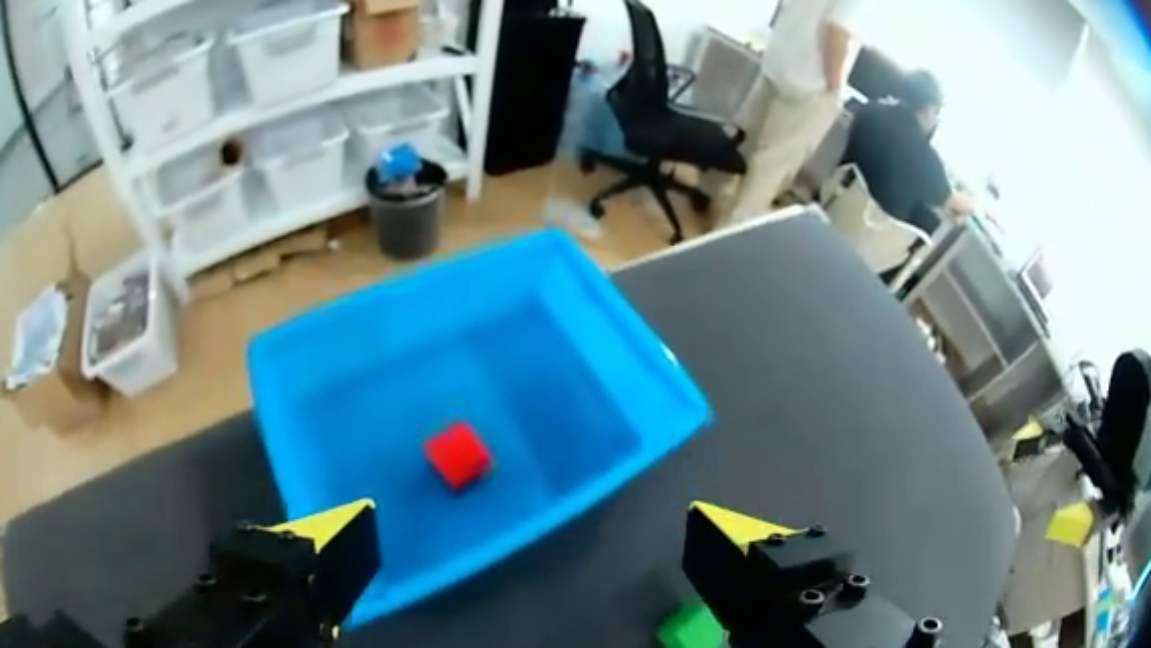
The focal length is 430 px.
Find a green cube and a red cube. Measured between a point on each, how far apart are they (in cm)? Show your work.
Green cube: pixel (691, 632), depth ≈ 19.9 cm
Red cube: pixel (459, 455), depth ≈ 23.7 cm
Difference across the image ≈ 17.3 cm
Depth difference = 23.7 - 19.9 = 3.8 cm
Total distance = √(difference across the image² + depth difference²) = √(17.3² + 3.8²) = 17.7 cm
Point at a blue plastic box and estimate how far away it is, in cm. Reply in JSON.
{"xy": [347, 389], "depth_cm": 27.4}
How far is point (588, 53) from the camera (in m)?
1.611
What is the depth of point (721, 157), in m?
1.214
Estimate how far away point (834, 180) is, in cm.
121.7
